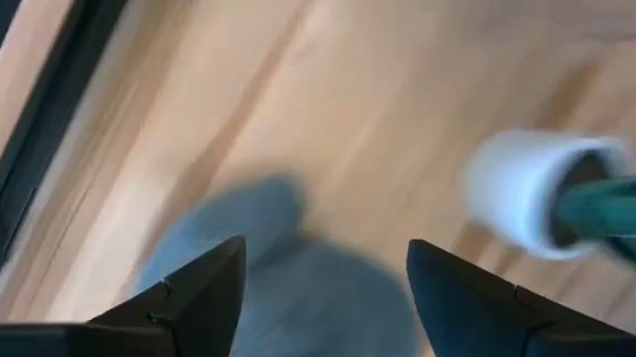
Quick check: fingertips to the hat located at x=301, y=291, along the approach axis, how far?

Around 5.7in to go.

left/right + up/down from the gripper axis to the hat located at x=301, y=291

Go 0.5in left and 4.5in down.

